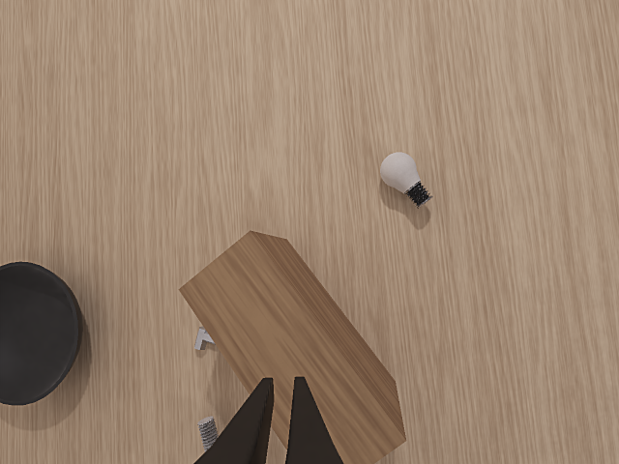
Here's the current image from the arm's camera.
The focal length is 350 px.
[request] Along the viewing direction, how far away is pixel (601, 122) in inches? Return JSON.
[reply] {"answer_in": 9.3}
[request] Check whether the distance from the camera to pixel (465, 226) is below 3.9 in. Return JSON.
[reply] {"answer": false}
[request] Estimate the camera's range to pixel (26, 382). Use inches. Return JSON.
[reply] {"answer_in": 11.1}
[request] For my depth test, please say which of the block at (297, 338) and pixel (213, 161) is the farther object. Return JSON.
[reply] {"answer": "pixel (213, 161)"}
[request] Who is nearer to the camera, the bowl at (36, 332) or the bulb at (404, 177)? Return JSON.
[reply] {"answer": "bulb"}
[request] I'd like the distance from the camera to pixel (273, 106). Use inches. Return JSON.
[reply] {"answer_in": 10.9}
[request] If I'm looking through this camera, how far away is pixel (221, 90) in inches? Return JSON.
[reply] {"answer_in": 11.3}
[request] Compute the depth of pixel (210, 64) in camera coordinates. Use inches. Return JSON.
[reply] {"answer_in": 11.4}
